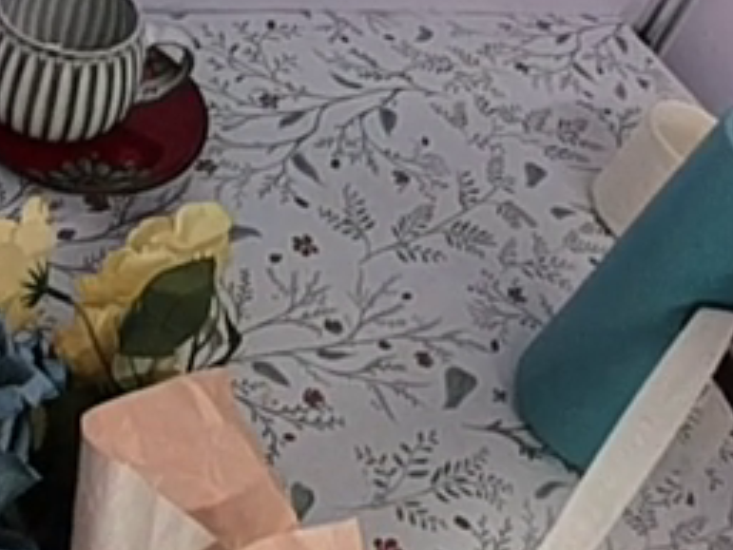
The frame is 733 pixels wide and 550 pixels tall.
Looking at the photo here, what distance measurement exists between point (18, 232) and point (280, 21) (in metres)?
0.397

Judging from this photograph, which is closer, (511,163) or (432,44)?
(511,163)

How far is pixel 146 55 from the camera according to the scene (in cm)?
58.6

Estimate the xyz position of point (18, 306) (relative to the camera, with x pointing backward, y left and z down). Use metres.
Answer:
(-0.388, 0.144, 0.016)

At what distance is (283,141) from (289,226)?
0.079m

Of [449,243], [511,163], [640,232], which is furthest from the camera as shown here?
[511,163]

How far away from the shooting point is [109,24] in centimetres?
55.2

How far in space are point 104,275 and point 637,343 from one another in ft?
0.856

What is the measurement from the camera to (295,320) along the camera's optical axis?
545 mm

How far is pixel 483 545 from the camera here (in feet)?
1.608

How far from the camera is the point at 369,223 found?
0.619m

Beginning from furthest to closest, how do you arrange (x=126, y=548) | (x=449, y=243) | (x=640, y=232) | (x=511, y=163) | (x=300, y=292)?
(x=511, y=163)
(x=449, y=243)
(x=300, y=292)
(x=640, y=232)
(x=126, y=548)

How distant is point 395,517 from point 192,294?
160 millimetres

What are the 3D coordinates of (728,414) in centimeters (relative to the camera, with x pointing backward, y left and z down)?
(-61.7, -24.0, 9.8)

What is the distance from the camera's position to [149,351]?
14.82 inches

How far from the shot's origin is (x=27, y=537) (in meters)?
0.316

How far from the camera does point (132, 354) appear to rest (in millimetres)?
372

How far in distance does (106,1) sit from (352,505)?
0.320 m

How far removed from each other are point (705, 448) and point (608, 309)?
16.7 centimetres

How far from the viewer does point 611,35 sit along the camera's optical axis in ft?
3.023

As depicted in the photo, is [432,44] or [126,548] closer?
[126,548]

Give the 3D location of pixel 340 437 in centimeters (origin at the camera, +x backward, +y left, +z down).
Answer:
(-50.4, 1.3, 8.5)

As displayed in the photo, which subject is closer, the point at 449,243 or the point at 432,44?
the point at 449,243
